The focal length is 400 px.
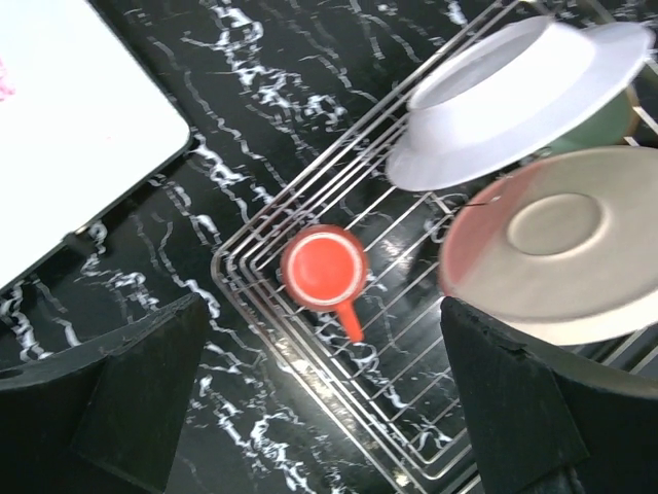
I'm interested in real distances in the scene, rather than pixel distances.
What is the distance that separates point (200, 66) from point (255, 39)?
70mm

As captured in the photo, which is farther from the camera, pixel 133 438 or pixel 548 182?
pixel 548 182

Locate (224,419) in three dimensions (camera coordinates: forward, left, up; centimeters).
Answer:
(43.9, 11.7, -18.6)

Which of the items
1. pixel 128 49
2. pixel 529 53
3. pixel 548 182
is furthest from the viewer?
pixel 128 49

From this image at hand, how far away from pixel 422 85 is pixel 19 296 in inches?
19.11

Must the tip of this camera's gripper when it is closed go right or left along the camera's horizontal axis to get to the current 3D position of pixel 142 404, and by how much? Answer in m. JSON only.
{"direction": "left", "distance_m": 0.044}

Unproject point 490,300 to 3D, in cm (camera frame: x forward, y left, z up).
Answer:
(30.5, -12.3, -3.8)

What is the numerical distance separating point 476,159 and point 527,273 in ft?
0.33

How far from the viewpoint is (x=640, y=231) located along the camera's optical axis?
27.1 cm

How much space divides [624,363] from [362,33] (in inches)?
18.41

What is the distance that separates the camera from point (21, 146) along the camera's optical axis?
384 millimetres

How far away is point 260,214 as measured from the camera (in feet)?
1.47

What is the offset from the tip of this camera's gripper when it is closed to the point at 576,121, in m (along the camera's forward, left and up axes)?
(0.088, -0.149, 0.096)

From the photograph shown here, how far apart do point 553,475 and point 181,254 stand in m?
0.43

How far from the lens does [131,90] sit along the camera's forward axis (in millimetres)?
406

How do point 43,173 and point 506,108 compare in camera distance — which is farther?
point 43,173

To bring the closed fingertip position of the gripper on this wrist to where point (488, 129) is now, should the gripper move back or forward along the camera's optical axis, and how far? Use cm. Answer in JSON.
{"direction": "forward", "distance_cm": 12.3}

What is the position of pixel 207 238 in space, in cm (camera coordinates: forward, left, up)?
(44.8, 13.8, 1.4)

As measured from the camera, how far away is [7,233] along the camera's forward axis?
0.40 meters

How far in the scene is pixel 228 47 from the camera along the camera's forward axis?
45.7 centimetres

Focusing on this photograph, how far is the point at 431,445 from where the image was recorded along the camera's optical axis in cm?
43.6

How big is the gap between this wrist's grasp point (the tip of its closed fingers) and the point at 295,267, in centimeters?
16.7

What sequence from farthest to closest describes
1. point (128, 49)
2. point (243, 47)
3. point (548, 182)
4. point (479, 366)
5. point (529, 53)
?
1. point (243, 47)
2. point (128, 49)
3. point (548, 182)
4. point (529, 53)
5. point (479, 366)

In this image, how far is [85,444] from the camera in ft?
0.24

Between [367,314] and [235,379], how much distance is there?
16.2 centimetres

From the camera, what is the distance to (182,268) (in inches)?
17.58

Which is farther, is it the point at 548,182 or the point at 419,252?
the point at 419,252
